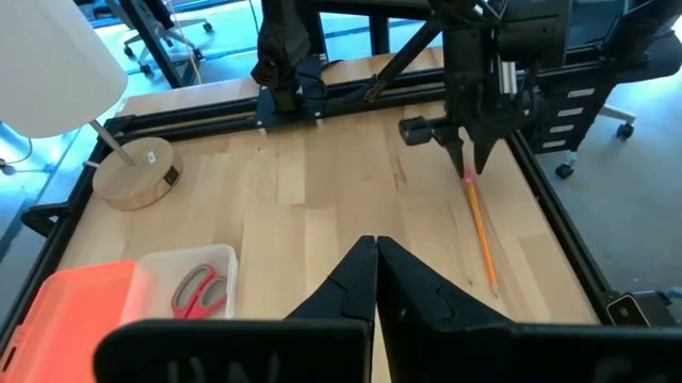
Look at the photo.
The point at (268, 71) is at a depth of 0.558 m.
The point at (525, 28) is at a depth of 0.356 m.
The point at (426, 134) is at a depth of 0.444 m.
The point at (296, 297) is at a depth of 0.441 m.
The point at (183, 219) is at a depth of 0.542 m.
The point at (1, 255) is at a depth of 1.690 m.
